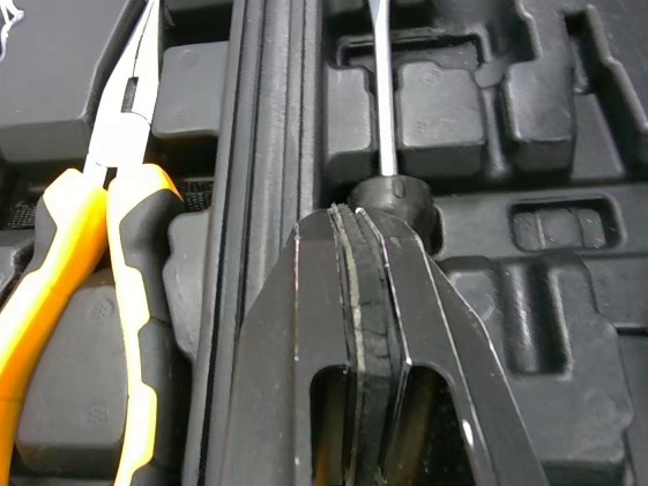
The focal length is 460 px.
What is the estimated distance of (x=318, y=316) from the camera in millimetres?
61

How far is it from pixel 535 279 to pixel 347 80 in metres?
0.069

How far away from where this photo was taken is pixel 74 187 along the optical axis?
0.118 meters

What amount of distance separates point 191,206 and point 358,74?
0.194 feet

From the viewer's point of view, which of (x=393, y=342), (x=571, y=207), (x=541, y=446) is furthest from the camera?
(x=571, y=207)

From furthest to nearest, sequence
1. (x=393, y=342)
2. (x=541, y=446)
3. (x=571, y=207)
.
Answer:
(x=571, y=207)
(x=541, y=446)
(x=393, y=342)

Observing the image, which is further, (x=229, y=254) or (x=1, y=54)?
(x=1, y=54)

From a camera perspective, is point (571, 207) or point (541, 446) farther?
point (571, 207)

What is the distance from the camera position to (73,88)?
132mm

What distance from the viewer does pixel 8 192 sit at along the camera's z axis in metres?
0.140

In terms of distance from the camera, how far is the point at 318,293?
64 mm

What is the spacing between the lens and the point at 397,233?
80mm

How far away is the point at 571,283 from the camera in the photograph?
9.7cm

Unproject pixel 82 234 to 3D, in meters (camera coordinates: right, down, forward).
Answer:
(-0.062, -0.002, 0.115)

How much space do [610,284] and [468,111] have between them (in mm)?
53

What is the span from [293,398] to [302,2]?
0.113 metres

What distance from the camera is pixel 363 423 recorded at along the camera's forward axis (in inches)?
2.40

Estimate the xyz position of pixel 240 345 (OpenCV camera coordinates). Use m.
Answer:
(-0.011, 0.014, 0.061)

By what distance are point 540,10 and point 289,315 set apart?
4.42 inches

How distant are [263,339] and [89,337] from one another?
70 mm

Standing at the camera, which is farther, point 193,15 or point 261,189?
point 193,15

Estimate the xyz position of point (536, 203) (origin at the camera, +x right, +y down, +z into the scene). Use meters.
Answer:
(0.055, -0.010, 0.117)

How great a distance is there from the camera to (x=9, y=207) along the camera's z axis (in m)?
0.140
